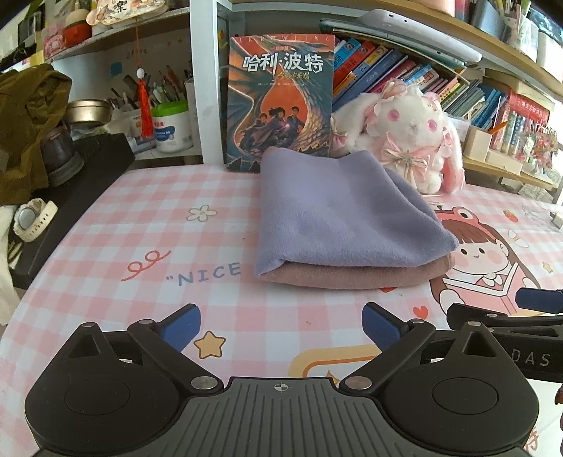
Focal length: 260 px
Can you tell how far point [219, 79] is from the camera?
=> Looks like 36.2 cm.
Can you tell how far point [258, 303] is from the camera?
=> Looks like 22.5 cm.
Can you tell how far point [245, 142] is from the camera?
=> Looks like 39.2 cm.
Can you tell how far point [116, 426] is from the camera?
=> Looks like 3.8 cm.
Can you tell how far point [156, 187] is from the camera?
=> Looks like 38.4 cm.
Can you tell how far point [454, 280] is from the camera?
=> Looks like 24.5 cm.
